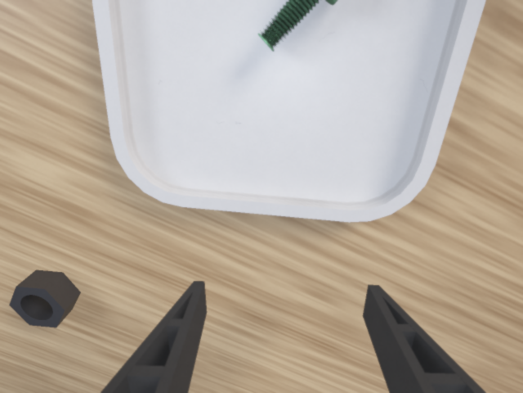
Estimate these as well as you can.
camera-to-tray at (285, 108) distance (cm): 12
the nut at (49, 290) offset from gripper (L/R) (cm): left 11
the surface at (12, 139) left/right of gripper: left
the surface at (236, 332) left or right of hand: left
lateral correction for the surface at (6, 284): left
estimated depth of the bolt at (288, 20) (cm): 10
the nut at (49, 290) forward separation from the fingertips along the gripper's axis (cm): 3
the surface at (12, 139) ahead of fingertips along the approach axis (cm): 4
